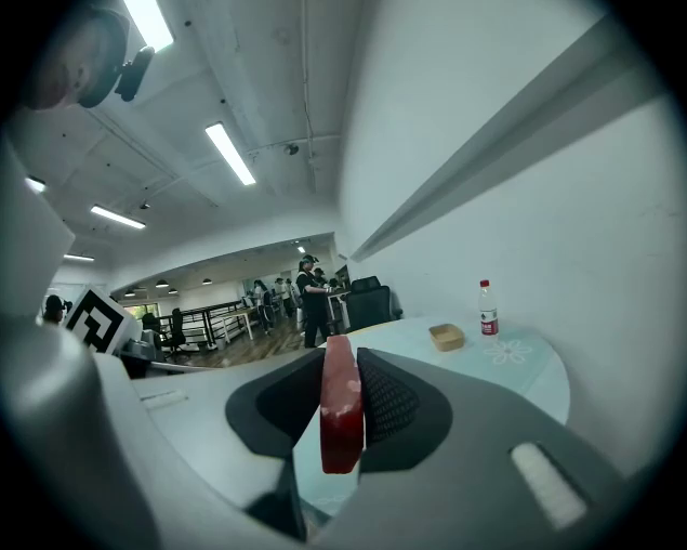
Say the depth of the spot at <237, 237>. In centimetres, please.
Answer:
316.0 cm
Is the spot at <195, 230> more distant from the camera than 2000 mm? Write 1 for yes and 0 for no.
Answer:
1
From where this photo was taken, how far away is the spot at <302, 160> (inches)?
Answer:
94.3 in
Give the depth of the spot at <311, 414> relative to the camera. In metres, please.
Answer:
0.082 m
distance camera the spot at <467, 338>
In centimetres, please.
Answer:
54.2 cm
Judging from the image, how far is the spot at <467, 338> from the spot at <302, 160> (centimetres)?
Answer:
311.2 cm
